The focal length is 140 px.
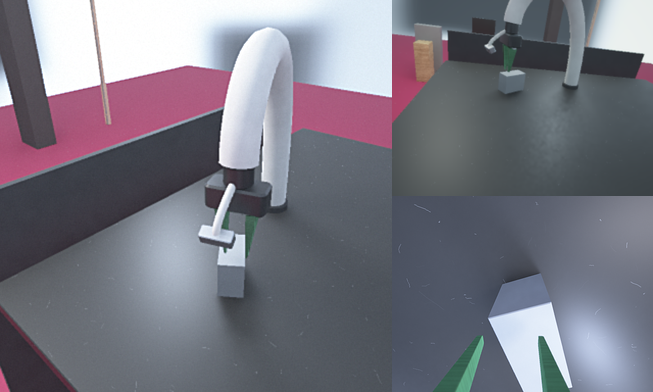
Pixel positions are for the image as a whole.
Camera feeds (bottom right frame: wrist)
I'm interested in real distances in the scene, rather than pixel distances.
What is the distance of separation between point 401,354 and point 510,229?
0.989 feet

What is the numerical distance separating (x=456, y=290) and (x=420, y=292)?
5.5 cm

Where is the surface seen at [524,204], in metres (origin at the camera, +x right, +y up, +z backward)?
(0.003, 0.103, -0.158)

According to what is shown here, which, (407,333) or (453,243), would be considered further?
(407,333)

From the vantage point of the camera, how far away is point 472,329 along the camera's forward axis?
0.765 feet

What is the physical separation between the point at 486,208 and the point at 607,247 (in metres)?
0.155

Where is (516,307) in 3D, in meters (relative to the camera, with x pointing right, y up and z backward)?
(-0.006, -0.012, -0.122)

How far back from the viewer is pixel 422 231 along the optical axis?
172mm

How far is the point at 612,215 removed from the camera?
161 mm

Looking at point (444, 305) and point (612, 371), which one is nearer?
point (444, 305)

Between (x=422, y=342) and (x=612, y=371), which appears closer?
(x=422, y=342)

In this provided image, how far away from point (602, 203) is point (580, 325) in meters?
0.170

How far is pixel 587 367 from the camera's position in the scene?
26.6 centimetres

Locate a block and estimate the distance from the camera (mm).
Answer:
[522, 327], 123 mm

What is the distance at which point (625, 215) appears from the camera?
0.161 m

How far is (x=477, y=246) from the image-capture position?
7.00 inches

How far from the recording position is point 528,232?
0.170 metres

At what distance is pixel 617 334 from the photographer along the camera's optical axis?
23.3 cm
